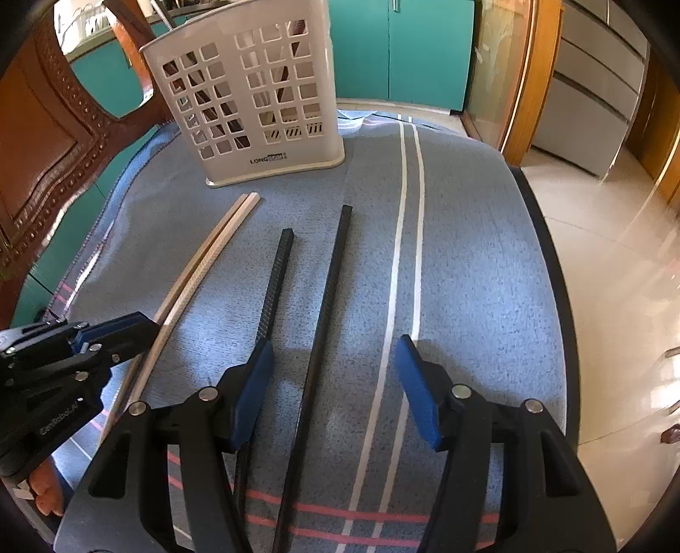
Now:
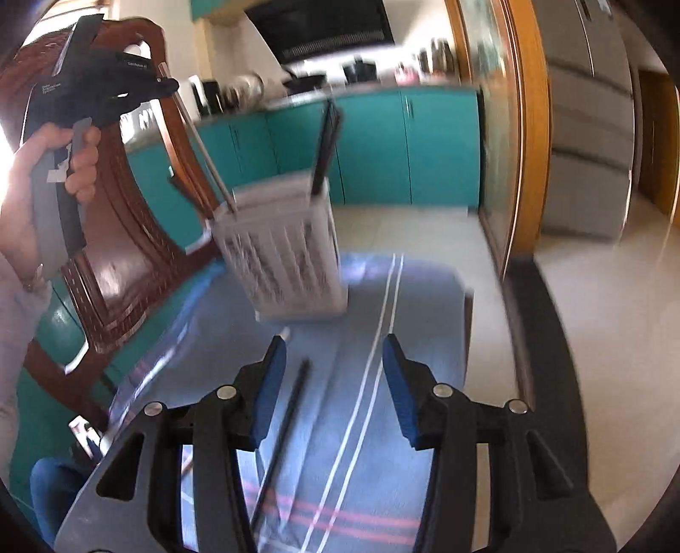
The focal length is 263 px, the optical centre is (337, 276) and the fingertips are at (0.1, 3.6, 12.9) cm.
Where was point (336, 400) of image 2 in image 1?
[350, 297]
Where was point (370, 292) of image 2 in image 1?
[376, 140]
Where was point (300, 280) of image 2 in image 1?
[278, 111]
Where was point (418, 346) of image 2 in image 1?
[469, 209]
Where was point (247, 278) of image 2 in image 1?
[195, 123]
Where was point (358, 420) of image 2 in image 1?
[398, 324]
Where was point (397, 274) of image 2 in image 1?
[411, 126]
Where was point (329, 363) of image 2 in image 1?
[328, 235]
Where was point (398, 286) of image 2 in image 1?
[417, 137]
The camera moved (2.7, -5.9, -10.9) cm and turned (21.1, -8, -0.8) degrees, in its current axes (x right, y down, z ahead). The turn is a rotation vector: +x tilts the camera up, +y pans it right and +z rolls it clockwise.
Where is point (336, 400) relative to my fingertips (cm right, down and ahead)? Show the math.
Same point in image 1: (350, 297)
Lens distortion: small
Corrected for the turn = (350, 297) rotated by (-21.1, 8, 0.8) degrees = (390, 404)
Shift in x = 390 − 336 = 54 px
Pixels from centre = 390 − 337 = 53 px
Depth = (focal length × move right − pixels from centre × move ahead) / shift = (263 × 2.7 − 53 × (-10.9)) / 54 = (710.1 − (-577.7)) / 54 = 1287.8 / 54 = 23.8 cm
Right of the camera ≈ 0.0 cm
Down from the camera ≈ 12.2 cm
Offset = (right, down, depth) − fingertips = (0.0, 12.2, 23.8) − (0.1, 3.6, 12.9) = (-0.1, 8.6, 10.9) cm
Between the fingers? no
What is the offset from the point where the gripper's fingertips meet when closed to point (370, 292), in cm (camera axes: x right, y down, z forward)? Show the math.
Same point in image 1: (376, 140)
Lens distortion: too large to triangulate
Depth by eye ≈ 35.3 cm
Right of the camera ≈ 4.6 cm
Down from the camera ≈ 2.2 cm
Offset = (right, down, depth) − fingertips = (4.6, 2.2, 35.3) − (0.1, 3.6, 12.9) = (4.5, -1.4, 22.4) cm
Between the fingers? no
